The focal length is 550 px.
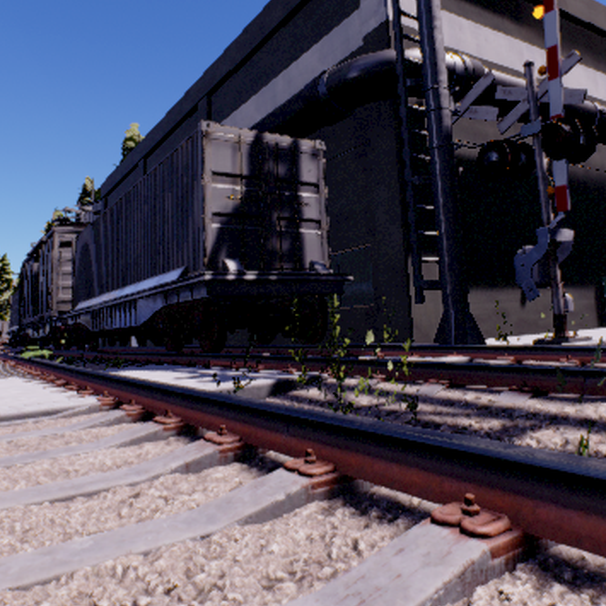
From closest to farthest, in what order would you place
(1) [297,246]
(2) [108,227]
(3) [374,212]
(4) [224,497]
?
(4) [224,497] → (1) [297,246] → (3) [374,212] → (2) [108,227]

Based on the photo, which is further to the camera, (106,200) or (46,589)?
(106,200)

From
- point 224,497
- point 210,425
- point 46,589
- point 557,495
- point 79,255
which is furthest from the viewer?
point 79,255

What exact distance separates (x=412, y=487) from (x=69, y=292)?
2181 centimetres

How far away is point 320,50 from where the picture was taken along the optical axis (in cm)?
1464

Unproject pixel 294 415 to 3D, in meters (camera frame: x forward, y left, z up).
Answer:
(2.46, 0.03, -0.47)

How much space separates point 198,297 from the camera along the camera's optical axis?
922 cm

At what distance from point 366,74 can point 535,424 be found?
9484 millimetres

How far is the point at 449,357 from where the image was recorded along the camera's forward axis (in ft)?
23.7

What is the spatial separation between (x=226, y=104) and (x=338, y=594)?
2084 centimetres

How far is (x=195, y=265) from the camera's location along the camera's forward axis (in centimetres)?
968

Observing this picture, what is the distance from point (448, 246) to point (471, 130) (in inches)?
233

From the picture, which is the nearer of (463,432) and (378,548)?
(378,548)

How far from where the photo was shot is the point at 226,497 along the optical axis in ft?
6.72

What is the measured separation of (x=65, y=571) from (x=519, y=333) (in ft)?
44.8

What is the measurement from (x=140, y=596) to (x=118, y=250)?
541 inches

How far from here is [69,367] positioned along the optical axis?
282 inches

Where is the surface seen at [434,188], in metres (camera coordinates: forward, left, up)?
(9.24, -2.31, 2.04)

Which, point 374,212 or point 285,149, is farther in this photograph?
point 374,212

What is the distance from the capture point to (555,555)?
1.44 meters

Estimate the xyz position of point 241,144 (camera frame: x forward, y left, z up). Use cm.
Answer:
(963, 109, 291)

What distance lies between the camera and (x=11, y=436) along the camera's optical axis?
3795 mm

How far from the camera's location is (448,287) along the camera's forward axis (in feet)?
29.8
